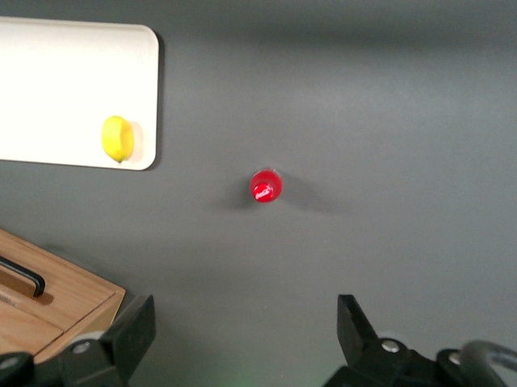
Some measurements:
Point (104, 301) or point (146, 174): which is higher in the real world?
Point (104, 301).

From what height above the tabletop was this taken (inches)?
About 23.5in.

